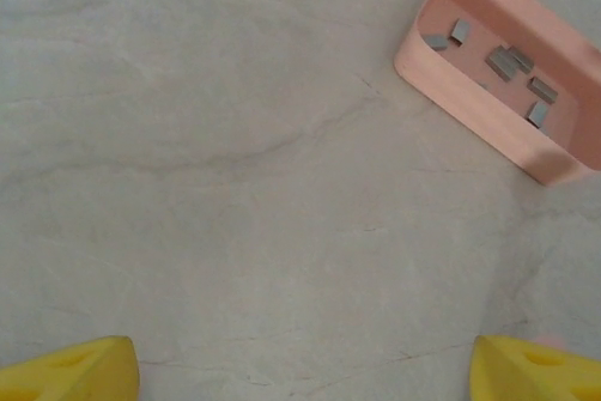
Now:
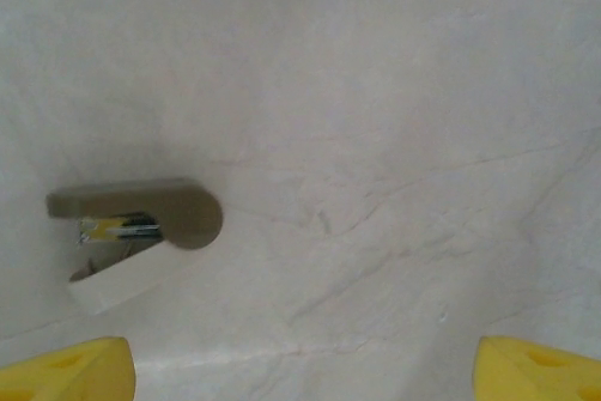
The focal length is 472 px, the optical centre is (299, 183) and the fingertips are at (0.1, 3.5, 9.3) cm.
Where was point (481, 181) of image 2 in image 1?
[409, 378]
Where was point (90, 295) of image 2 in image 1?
out of view
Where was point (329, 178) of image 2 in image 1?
[251, 378]
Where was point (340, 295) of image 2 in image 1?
out of view
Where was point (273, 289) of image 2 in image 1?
out of view
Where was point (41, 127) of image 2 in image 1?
out of view
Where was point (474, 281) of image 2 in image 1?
out of view
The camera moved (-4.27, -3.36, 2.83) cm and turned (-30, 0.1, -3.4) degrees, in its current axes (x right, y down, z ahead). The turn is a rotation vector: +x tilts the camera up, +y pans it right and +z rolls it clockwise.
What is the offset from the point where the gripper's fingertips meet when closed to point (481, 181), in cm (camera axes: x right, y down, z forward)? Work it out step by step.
Same point in image 1: (409, 378)
Lens distortion: small
With the camera's turn undone = (409, 378) rotated by (30, -0.1, 3.4) degrees = (397, 126)
Parallax in x = 397 − 481 = -84 px
Pixels from centre = 397 − 299 = 98 px
Depth = (focal length × move right − pixels from centre × move ahead) ÷ parallax = (472 × (-4.27) − 98 × 2.83) ÷ (-84) = (-2015.44 − 277.34) ÷ (-84) = -2292.78 ÷ (-84) = 27.3 cm
Right of the camera = (x − centre x) × depth ÷ focal length = (481 − 299) × 27.3 ÷ 472 = 10.5 cm
Down from the camera = (y − centre y) × depth ÷ focal length = (181 − 183) × 27.3 ÷ 472 = -0.1 cm
Offset = (right, down, depth) − fingertips = (10.5, -0.1, 27.3) − (0.1, 3.5, 9.3) = (10.4, -3.6, 18.0) cm
If I closed now, would that point be between the fingertips? no
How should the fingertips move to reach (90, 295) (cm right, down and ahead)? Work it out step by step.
Same point in image 1: out of view, so can't triangulate
Depth ≈ 18.4 cm
Right of the camera = (x − centre x) × depth ÷ focal length = (90 − 299) × 18.4 ÷ 472 = -8.1 cm
Down from the camera = (y − centre y) × depth ÷ focal length = (295 − 183) × 18.4 ÷ 472 = 4.4 cm
Offset = (right, down, depth) − fingertips = (-8.1, 4.4, 18.4) − (0.1, 3.5, 9.3) = (-8.2, 0.9, 9.1) cm
If I closed now, would that point be between the fingertips? no
